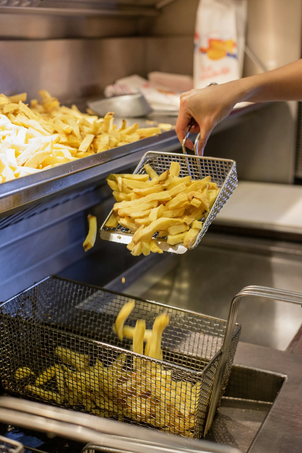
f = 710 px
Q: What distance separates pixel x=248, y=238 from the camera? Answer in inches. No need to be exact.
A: Its depth is about 67 in.
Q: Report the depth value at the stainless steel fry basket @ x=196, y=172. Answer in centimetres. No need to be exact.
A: Around 112 cm.
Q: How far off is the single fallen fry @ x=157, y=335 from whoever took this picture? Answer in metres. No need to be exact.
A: I'd say 1.03 m.
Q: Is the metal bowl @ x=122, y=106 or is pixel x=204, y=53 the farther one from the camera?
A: Probably pixel x=204, y=53.
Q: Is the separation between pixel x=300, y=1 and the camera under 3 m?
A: Yes.
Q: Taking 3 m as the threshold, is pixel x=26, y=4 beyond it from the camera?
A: No.
